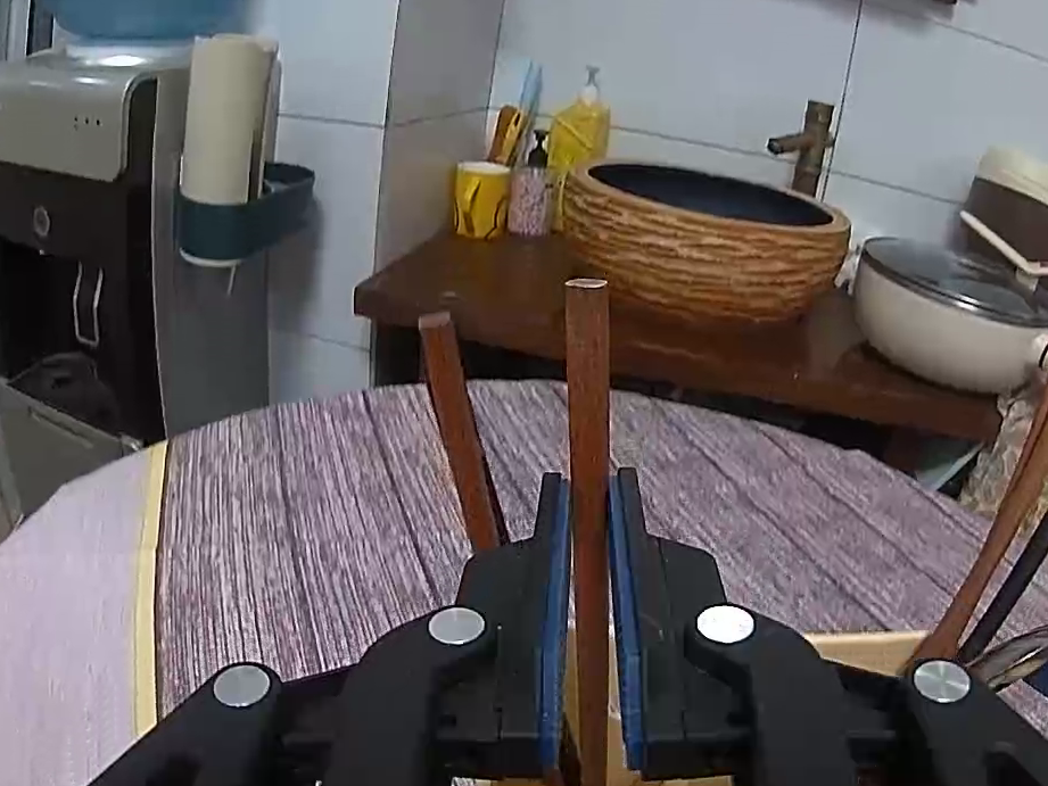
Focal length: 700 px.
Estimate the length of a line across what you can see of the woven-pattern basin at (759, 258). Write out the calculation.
True span ≈ 33.9 cm
Opposite edges: (564, 218), (836, 273)
Span in pixels = √((836 − 564)² + (273 − 218)²) = 278 px
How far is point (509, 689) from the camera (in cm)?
7.3
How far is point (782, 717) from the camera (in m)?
0.063
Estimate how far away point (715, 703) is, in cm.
7.1
